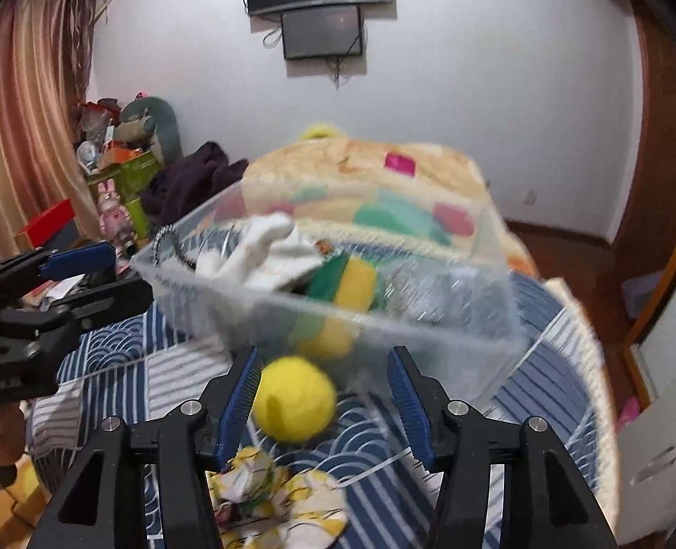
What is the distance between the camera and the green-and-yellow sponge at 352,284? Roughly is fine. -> 17 centimetres
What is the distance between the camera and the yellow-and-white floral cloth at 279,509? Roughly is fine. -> 10 centimetres
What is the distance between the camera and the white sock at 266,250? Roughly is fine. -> 20 centimetres
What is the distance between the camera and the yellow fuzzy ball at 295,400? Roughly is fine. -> 13 centimetres
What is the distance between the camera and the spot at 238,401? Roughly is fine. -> 8 centimetres
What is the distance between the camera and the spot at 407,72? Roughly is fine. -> 116 centimetres
